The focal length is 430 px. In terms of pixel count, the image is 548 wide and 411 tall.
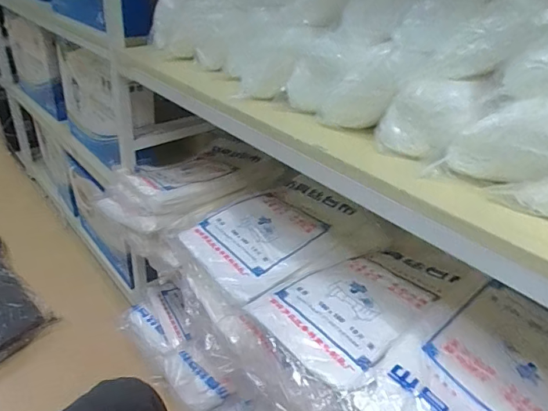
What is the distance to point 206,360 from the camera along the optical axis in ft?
3.428

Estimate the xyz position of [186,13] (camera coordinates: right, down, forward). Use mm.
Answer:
(-155, -338, 751)

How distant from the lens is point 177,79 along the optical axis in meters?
0.735

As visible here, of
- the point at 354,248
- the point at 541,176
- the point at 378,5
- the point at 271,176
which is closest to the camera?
the point at 541,176

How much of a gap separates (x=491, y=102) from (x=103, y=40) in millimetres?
773

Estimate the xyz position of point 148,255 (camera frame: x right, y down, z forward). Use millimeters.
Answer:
(-257, 102, 873)

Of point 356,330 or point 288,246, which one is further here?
point 288,246

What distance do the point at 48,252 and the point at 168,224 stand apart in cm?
96.3

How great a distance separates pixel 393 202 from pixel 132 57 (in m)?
0.598

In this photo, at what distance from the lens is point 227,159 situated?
40.71 inches

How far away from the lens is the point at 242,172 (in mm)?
963

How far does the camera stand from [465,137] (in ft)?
1.491

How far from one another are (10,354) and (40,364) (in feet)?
0.307

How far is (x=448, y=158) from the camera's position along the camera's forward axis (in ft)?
1.540

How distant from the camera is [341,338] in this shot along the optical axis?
0.608 m

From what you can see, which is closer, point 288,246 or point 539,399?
point 539,399

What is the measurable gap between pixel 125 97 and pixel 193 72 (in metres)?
0.310

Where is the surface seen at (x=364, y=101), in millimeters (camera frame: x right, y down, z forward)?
(109, -126, 534)

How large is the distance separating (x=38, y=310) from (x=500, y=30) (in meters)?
1.367

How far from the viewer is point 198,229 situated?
81.0cm

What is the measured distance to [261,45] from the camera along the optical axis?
24.67 inches

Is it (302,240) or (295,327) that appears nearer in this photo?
(295,327)

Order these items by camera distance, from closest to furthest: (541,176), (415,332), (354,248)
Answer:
(541,176) < (415,332) < (354,248)
